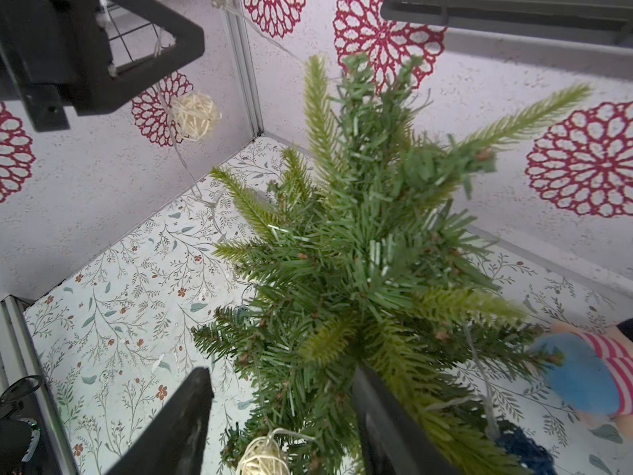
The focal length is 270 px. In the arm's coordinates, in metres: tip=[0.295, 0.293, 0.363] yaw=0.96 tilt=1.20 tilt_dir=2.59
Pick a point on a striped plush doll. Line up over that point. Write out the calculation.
Striped plush doll: at (596, 379)
Going straight down, the gripper lands at: (322, 459)
Offset right in the picture ~ 0.325 m
Offset up in the picture ~ 0.065 m
Picture right, in the arm's axes = (cos(yaw), sin(yaw)) = (cos(0.96), sin(0.96)) = (0.574, 0.819)
Picture up, in the arm's axes = (-sin(yaw), cos(yaw)) = (-0.819, 0.574)
Move = offset right * picture right + offset up * picture up = 0.325 * (0.574, 0.819) + 0.065 * (-0.819, 0.574) = (0.133, 0.303) m
Goal = tip + move = (0.295, 0.293) + (0.133, 0.303) = (0.428, 0.596) m
Distance to move = sqrt(0.133**2 + 0.303**2) = 0.331 m
Lined up before the move (within 0.02 m)? 0.331 >= 0.02, so no
